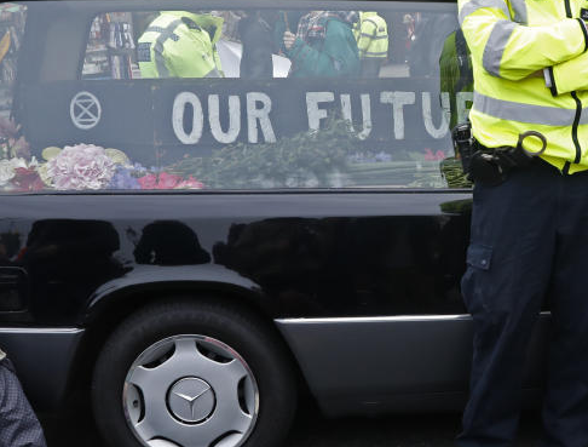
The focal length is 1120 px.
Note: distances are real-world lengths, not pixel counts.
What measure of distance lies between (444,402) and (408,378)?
0.17 m

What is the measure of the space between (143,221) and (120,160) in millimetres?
223

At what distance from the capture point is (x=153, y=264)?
11.6ft

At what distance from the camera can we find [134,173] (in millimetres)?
3595

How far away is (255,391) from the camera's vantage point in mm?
3646

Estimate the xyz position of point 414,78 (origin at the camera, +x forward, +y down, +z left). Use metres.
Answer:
(3.55, -0.46, -0.38)

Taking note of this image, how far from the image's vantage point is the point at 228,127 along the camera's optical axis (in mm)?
3598

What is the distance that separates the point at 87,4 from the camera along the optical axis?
143 inches

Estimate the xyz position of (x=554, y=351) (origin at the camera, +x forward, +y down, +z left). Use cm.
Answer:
(346, 40, -81)

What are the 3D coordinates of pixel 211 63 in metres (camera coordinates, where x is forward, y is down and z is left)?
(3.61, -0.51, 0.27)

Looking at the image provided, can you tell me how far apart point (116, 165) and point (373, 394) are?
44.0 inches

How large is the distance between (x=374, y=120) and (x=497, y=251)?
60cm

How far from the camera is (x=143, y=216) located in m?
3.54

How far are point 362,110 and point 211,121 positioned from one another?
1.60 ft

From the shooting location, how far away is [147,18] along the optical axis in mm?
3627

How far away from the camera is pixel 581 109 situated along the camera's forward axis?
10.5ft

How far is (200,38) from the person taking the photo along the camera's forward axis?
362cm

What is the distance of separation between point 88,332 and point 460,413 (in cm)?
147
